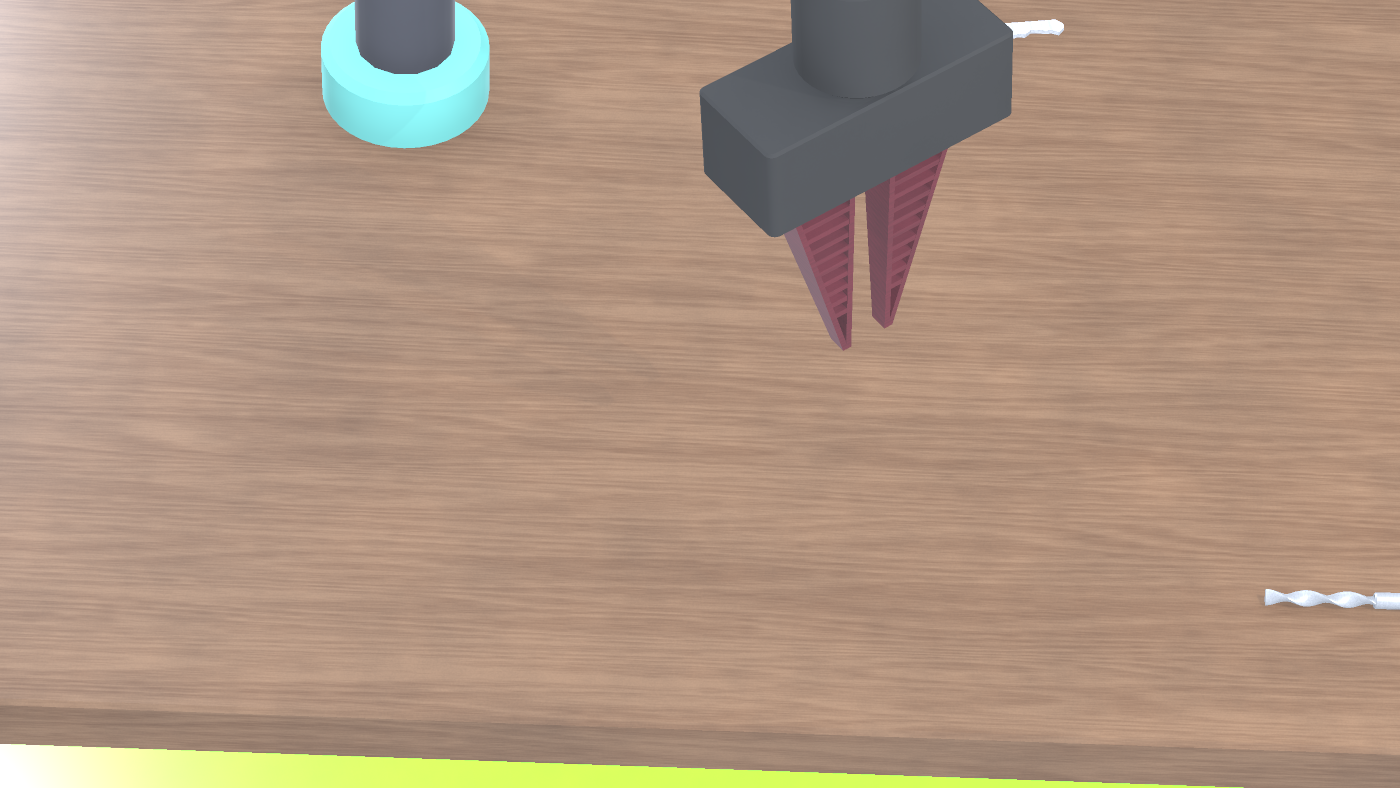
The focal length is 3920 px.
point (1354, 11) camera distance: 1.9 m
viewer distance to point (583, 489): 1.7 m
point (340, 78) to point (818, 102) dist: 0.4 m
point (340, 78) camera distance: 1.8 m
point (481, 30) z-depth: 1.8 m
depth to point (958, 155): 1.8 m
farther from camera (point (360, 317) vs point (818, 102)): point (360, 317)
